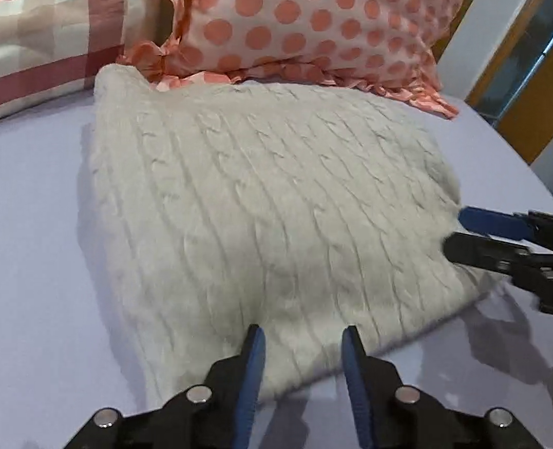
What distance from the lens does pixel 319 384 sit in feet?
0.47

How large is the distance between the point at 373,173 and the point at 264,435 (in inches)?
6.03

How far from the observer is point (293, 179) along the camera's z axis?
149 mm

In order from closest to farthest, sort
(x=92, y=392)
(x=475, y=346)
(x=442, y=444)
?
(x=442, y=444) < (x=92, y=392) < (x=475, y=346)

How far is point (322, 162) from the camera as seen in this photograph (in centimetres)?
16.8

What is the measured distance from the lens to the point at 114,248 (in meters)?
0.12

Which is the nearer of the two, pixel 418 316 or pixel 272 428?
pixel 272 428

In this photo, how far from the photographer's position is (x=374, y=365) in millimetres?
85

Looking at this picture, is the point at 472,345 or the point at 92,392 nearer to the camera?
the point at 92,392

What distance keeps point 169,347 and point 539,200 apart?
56.9cm

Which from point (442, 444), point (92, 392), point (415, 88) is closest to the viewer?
point (442, 444)

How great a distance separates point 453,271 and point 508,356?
4.02 inches

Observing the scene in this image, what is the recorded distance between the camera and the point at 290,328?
13.0 centimetres

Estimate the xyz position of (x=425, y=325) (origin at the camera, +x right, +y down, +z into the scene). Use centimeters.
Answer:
(8.4, 5.6, 15.7)

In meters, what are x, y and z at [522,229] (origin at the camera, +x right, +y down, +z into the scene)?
(0.172, -0.002, 0.173)

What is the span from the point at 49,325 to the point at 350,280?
155mm

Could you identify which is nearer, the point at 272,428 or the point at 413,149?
the point at 272,428

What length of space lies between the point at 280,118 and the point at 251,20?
16.3 cm

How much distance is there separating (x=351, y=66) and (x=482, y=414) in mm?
405

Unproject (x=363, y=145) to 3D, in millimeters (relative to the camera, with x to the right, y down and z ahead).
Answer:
(54, -51, 191)

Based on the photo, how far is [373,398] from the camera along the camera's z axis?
0.228 feet

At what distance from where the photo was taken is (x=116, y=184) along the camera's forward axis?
12.4cm

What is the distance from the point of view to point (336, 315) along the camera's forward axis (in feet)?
0.45
